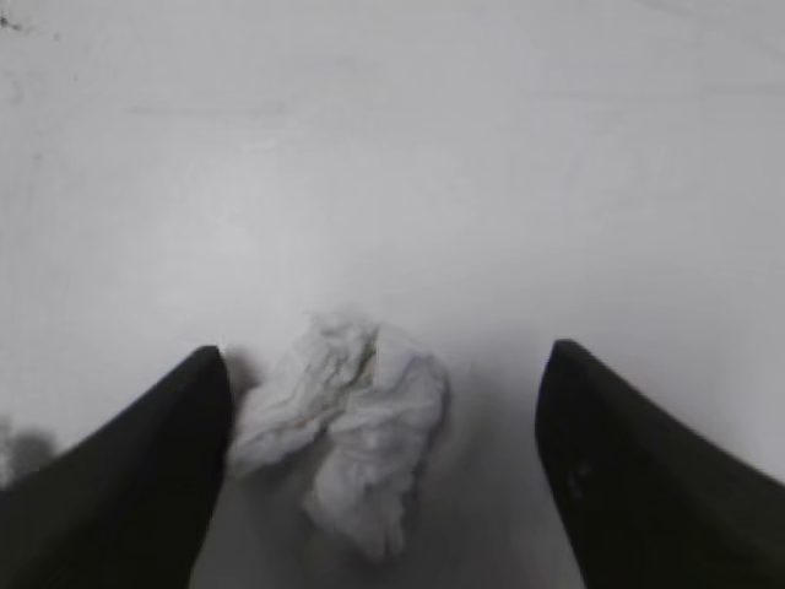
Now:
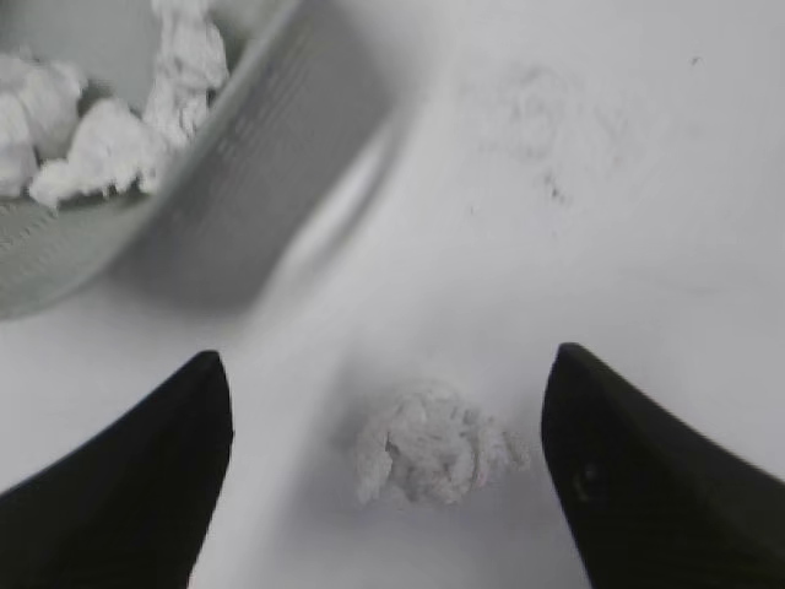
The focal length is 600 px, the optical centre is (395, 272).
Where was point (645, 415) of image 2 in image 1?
on the gripper
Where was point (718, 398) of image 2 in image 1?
[354, 243]
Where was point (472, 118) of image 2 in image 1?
out of view
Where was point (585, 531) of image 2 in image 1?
on the gripper
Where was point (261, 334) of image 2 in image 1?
out of view
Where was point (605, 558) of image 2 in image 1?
on the gripper
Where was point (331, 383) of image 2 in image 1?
out of view
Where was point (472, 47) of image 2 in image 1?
out of view
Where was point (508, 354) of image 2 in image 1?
[7, 273]
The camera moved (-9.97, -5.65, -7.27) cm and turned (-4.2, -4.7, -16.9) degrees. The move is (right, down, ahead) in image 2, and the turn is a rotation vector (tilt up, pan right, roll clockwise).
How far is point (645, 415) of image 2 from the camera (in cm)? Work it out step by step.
Match in image 1: it moves with the camera, so can't triangulate
Depth by eye: about 9.2 cm
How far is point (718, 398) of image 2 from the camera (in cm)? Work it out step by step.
Match in image 1: (354, 243)
Lens distortion: small
Without the rotation = (354, 243) rotated by (4.2, 4.7, 16.9) degrees = (419, 196)
Shift in x = 419 - 718 = -299 px
Pixels from centre = 419 - 395 = 24 px
Depth = (focal length * move right - pixels from centre * move ahead) / shift = (600 * (-9.97) - 24 * (-7.27)) / (-299) = (-5982 - (-174.48)) / (-299) = -5807.52 / (-299) = 19.4 cm
